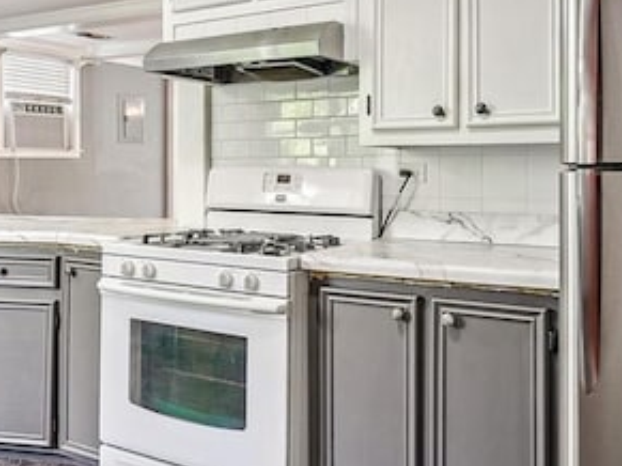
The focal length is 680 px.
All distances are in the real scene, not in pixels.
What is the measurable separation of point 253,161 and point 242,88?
331mm

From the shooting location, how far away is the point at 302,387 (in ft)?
7.10

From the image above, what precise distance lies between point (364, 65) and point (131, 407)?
1.46 m

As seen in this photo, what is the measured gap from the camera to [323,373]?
2.15 meters

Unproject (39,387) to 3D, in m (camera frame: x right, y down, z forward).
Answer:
(-1.08, 0.61, 2.80)

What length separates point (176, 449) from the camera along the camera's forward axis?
2.34 meters

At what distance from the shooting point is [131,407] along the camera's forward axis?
8.01 feet

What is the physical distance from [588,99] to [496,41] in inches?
38.3

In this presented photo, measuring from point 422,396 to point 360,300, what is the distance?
0.32 meters

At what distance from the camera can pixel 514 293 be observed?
71.5 inches

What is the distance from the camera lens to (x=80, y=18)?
17.5 ft

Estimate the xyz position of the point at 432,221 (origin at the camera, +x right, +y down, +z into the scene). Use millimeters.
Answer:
(462, -52, 2586)

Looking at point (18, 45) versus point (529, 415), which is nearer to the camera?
point (529, 415)

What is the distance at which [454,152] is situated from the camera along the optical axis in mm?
2545

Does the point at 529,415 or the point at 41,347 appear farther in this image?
the point at 41,347

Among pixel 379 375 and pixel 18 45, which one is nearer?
pixel 379 375

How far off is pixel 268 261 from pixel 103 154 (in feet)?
18.5

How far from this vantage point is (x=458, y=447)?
1947 millimetres

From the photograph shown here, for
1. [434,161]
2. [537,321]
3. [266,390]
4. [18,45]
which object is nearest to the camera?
[537,321]

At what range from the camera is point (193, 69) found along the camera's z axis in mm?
2680

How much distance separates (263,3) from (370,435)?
1.62 m

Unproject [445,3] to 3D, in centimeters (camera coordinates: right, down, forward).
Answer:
(46, -78, 223)

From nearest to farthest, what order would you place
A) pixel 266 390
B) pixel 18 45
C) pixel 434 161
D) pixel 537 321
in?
pixel 537 321 < pixel 266 390 < pixel 434 161 < pixel 18 45
